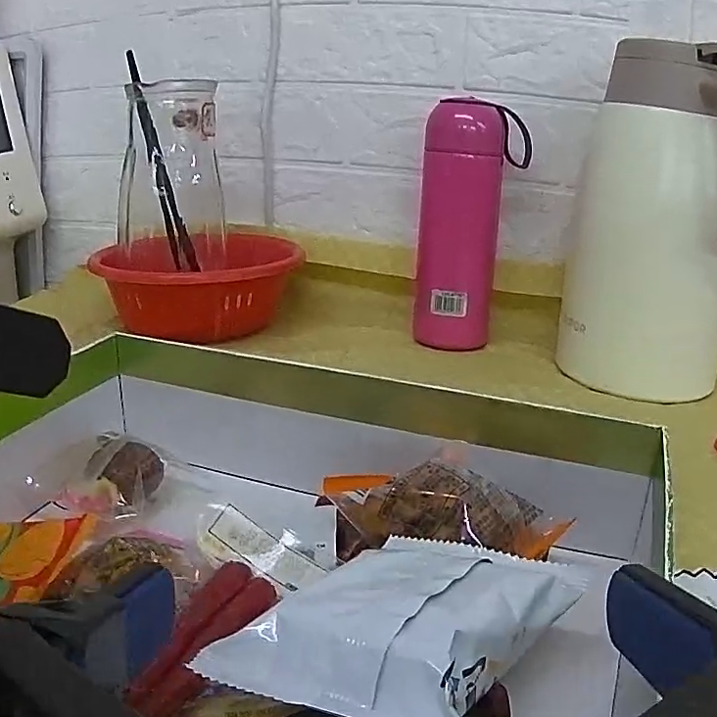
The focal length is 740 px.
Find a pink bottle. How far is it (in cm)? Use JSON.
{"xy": [458, 222], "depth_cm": 55.6}
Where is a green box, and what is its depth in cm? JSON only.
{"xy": [393, 395], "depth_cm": 32.4}
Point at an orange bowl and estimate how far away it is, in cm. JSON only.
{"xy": [196, 281], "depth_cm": 52.1}
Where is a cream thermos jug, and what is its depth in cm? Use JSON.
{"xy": [663, 222], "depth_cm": 46.8}
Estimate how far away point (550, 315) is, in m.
0.622
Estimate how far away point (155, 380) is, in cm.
36.6
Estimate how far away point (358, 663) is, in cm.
17.6
